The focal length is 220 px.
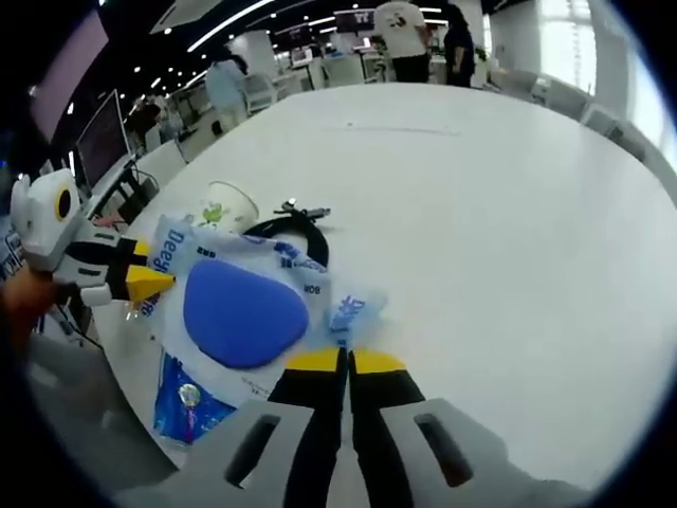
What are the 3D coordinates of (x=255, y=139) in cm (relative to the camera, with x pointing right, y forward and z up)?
(-22.7, 50.0, 28.7)

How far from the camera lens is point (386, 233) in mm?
209

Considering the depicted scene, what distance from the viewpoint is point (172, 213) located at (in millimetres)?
350

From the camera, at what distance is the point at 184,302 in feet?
0.48

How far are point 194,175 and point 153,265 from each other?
420 mm

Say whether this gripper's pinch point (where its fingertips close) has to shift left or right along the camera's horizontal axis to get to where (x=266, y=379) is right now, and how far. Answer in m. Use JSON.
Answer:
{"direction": "left", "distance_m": 0.062}

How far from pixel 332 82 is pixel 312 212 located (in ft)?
9.40

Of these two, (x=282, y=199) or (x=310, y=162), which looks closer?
(x=282, y=199)

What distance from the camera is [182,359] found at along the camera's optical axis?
0.13 metres

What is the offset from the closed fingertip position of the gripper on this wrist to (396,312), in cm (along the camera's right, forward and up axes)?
(2.8, 3.0, 0.9)

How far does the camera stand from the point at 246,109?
2333 mm

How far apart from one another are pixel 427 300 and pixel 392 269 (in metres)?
0.04

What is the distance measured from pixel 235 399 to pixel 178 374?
59mm

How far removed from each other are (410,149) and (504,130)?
10.09 inches

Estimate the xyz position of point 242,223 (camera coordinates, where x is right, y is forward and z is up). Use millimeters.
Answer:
(-103, 215, 27)

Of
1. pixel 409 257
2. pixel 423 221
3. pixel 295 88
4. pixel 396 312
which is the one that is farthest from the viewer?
pixel 295 88

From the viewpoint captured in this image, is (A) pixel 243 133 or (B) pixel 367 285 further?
(A) pixel 243 133

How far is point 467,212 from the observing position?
0.679 ft

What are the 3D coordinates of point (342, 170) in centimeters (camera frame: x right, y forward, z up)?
(-0.1, 29.8, 10.9)

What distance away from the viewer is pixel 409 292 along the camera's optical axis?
0.544 feet

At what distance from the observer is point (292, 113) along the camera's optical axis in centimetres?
60.5

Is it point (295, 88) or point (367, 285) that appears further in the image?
point (295, 88)

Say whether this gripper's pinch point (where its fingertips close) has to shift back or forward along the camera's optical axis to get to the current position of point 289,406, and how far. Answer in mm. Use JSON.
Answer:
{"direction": "back", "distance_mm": 70}

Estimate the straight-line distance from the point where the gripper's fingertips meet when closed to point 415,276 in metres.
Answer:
0.07

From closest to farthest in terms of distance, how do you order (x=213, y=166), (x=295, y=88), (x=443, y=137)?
(x=443, y=137)
(x=213, y=166)
(x=295, y=88)

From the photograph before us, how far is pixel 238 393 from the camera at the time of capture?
11.8cm

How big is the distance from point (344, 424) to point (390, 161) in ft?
1.00
